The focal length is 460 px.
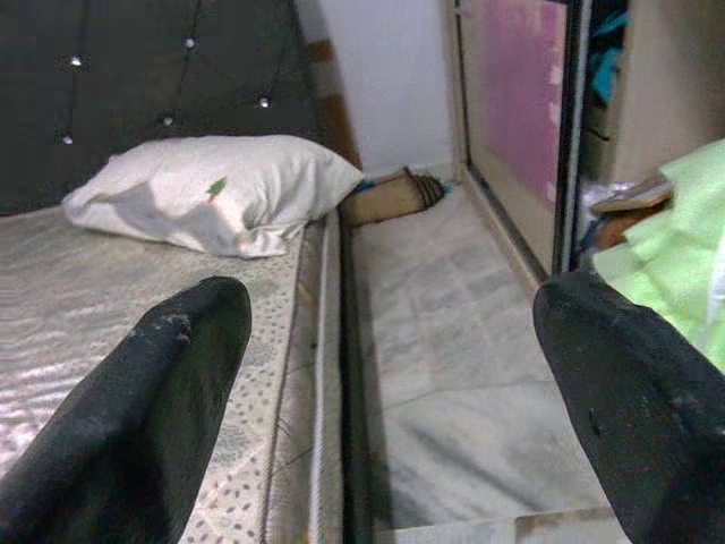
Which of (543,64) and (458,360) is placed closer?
(543,64)

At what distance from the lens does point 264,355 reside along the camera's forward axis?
676 mm

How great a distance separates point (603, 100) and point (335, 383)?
753mm

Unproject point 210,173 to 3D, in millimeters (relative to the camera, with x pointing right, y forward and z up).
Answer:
(-307, 914, 199)

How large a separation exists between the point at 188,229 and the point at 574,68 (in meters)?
0.766

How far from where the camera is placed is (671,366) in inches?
2.52

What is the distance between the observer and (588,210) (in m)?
0.914

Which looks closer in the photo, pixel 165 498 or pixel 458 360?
pixel 165 498

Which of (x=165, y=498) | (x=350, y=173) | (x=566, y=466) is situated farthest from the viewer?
(x=350, y=173)

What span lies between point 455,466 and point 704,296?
0.524 meters

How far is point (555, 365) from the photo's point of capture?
94 millimetres

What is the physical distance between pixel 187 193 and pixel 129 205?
0.176m

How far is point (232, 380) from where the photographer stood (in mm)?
96

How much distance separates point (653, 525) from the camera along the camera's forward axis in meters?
0.066

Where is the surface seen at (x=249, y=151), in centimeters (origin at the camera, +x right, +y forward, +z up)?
(-24.3, 97.5, 26.0)

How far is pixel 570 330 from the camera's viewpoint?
0.283ft

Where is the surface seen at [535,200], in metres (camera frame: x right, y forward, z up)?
(0.382, 1.032, 0.166)

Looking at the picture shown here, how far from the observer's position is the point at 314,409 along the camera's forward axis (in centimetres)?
63.2

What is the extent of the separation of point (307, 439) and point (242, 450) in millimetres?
83

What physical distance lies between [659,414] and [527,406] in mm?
972

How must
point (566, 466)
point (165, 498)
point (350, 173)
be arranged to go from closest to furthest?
1. point (165, 498)
2. point (566, 466)
3. point (350, 173)

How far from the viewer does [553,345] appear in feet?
0.310

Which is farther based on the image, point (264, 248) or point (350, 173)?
point (350, 173)
